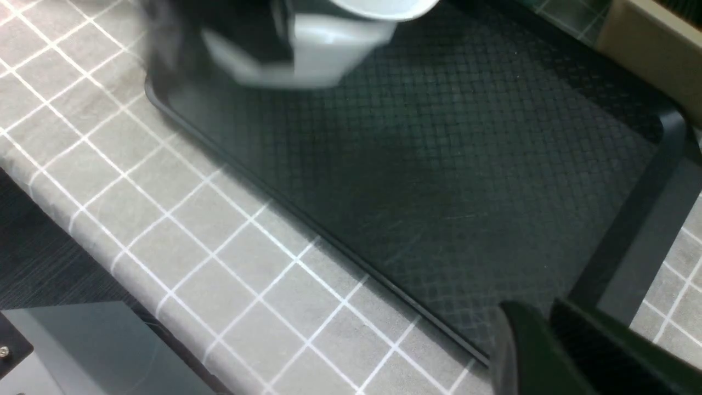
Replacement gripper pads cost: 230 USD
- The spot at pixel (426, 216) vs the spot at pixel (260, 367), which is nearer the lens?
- The spot at pixel (260, 367).
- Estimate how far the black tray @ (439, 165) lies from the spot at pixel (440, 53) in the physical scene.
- ~0.116 meters.
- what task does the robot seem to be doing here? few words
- Probably handling white dishware
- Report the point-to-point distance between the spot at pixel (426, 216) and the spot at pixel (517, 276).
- ~0.082 meters.
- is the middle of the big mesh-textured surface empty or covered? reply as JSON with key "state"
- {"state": "empty"}
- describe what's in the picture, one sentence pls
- A large black tray with a grid texture sits on a grey tile-patterned surface, with white dish-like items at the top edge, a tan box-like object at the upper right and dark blurry shapes near the edges.
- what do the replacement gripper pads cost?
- 230 USD
